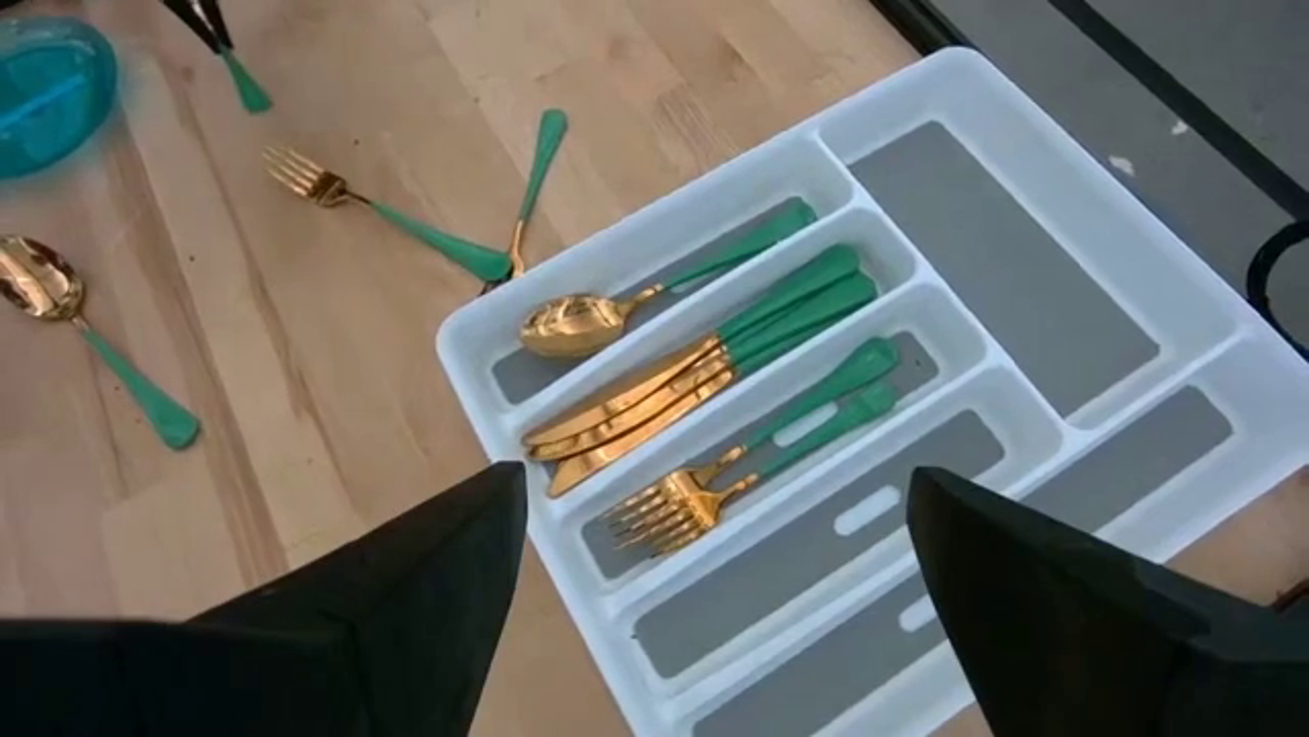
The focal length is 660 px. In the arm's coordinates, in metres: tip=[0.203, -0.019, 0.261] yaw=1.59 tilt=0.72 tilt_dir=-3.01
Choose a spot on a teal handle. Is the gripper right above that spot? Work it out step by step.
Teal handle: pixel (174, 422)
Spot straight below the gripper: (725, 578)
Gap right in the picture ~ -0.338 m
Gap up in the picture ~ 0.091 m
Picture right, in the arm's axes = (cos(yaw), sin(yaw)) = (cos(1.59), sin(1.59)) = (-0.019, 1.000)
Picture up, in the arm's axes = (-sin(yaw), cos(yaw)) = (-1.000, -0.019)
Move = gap right * picture right + gap up * picture up = -0.338 * (-0.019, 1.000) + 0.091 * (-1.000, -0.019) = (-0.085, -0.340) m
Goal = tip + move = (0.203, -0.019) + (-0.085, -0.340) = (0.118, -0.359) m
Length of the move = sqrt((-0.085)**2 + (-0.340)**2) = 0.350 m
Lined up (within 0.02 m)? 0.350 >= 0.02, so no
